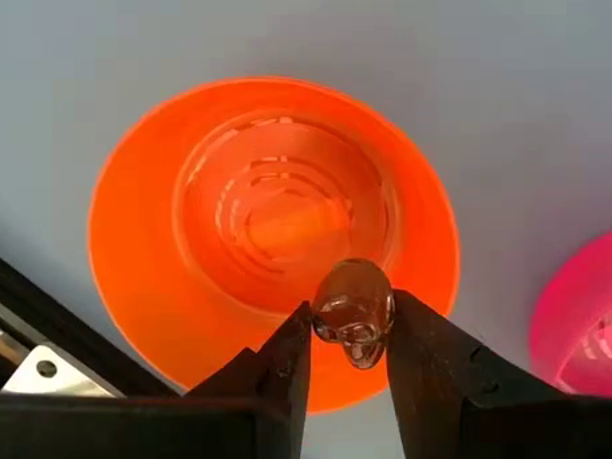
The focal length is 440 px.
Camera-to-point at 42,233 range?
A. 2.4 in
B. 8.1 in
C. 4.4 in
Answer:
B. 8.1 in
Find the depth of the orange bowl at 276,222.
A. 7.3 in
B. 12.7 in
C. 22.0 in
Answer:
A. 7.3 in
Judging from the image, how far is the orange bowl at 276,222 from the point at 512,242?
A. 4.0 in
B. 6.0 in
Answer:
A. 4.0 in
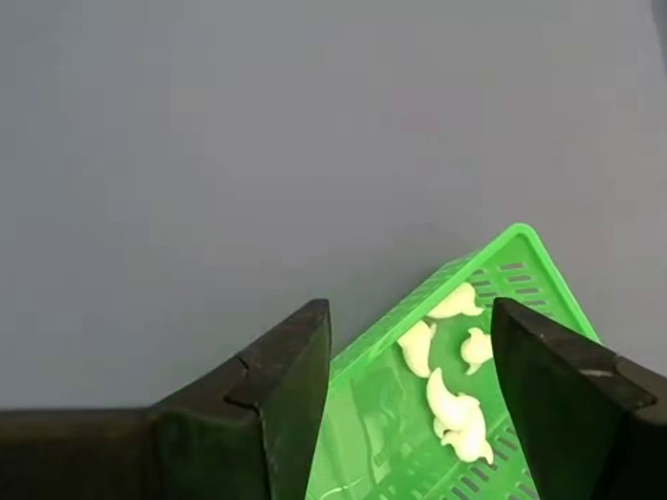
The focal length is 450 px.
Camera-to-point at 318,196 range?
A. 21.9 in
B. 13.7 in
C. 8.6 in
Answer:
C. 8.6 in
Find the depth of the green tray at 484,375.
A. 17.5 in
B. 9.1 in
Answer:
B. 9.1 in
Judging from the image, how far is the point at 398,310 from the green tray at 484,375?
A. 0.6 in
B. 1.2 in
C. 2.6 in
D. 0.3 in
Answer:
C. 2.6 in
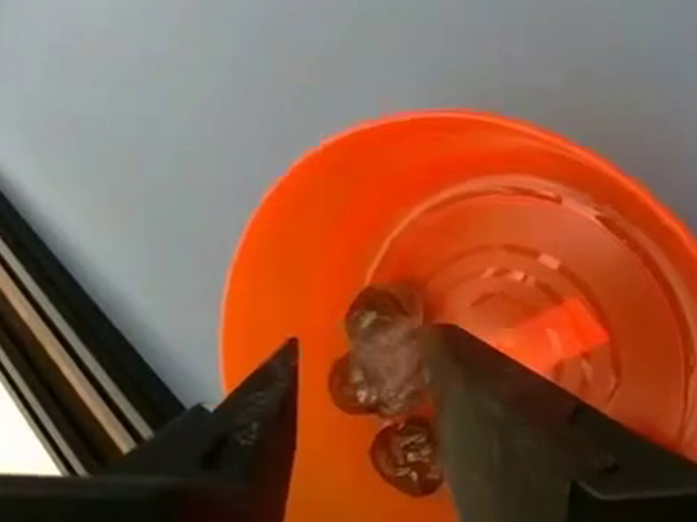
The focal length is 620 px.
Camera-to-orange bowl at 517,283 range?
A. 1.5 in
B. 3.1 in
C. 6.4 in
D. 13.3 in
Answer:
C. 6.4 in
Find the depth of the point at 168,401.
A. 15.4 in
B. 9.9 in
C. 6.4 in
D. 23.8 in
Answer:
B. 9.9 in
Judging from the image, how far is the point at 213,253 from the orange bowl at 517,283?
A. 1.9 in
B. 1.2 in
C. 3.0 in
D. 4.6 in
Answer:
D. 4.6 in
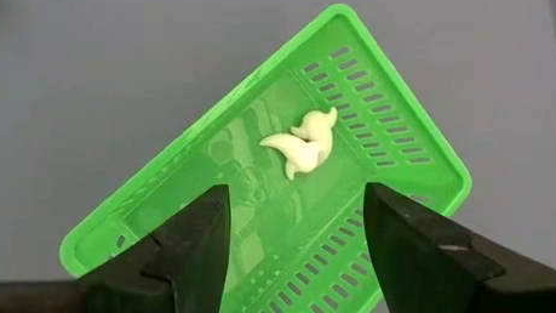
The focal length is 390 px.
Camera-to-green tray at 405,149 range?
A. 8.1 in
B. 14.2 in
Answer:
A. 8.1 in
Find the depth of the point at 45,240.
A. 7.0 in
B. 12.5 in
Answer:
A. 7.0 in
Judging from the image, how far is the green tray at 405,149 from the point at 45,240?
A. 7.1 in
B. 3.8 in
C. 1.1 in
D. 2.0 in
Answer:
A. 7.1 in
